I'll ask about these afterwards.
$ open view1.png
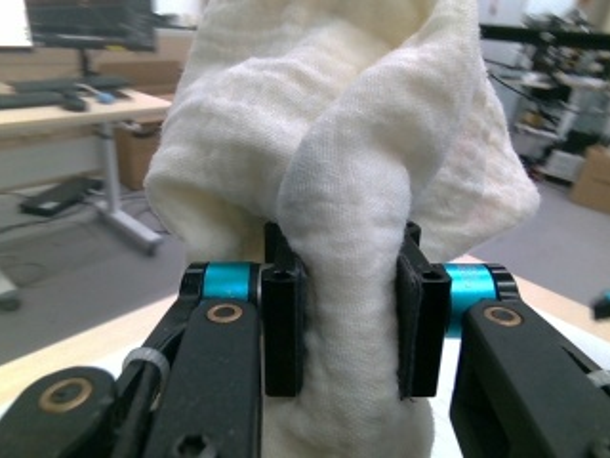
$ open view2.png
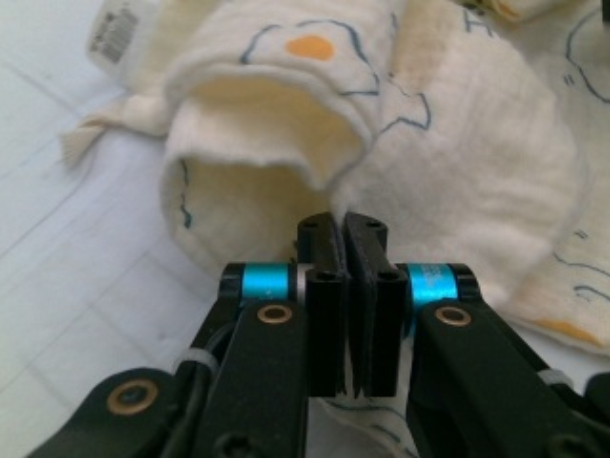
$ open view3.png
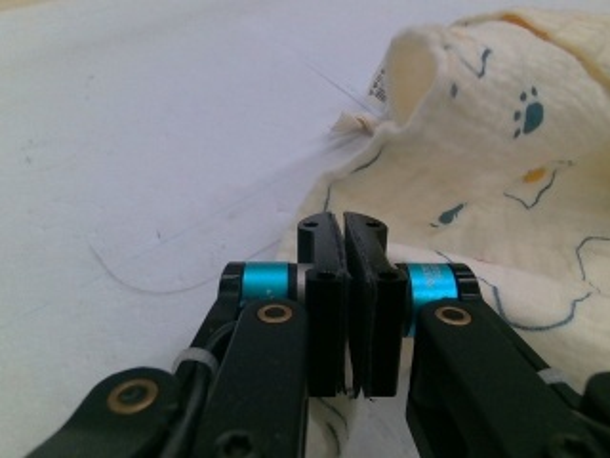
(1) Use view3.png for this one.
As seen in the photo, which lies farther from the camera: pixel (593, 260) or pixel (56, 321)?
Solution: Pixel (593, 260).
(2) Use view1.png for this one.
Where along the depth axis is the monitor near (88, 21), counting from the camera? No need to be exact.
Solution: 5 ft.
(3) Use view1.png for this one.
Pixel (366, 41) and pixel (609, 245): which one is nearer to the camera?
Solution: Pixel (366, 41).
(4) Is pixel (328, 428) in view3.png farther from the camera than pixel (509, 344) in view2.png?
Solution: Yes.
